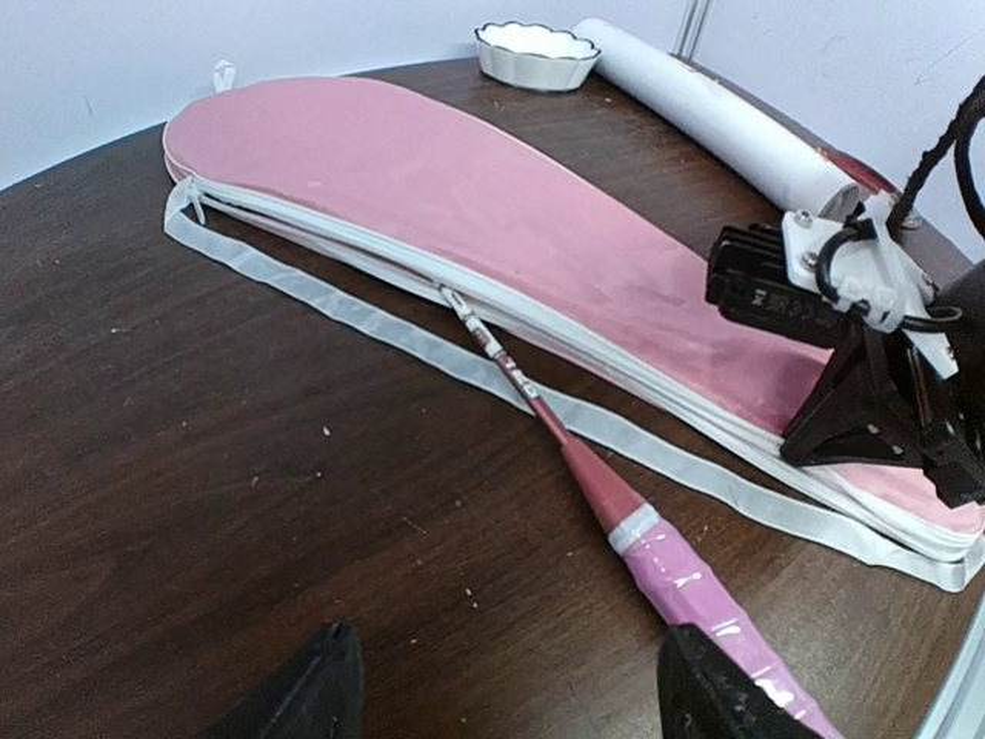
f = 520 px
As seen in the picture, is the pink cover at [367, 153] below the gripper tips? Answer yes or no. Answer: No.
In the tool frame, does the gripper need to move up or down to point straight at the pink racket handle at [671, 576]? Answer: down
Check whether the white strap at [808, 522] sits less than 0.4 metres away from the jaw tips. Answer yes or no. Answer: Yes.
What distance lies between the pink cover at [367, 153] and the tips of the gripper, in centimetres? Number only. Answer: 33.8
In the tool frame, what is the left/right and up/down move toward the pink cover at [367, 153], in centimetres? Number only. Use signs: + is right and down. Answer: -10.2, -9.9
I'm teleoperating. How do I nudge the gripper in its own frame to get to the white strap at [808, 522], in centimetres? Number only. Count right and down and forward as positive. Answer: 14.8, 6.6, 11.2
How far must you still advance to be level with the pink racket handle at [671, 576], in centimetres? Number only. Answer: 7.1
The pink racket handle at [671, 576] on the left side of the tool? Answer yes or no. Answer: No.
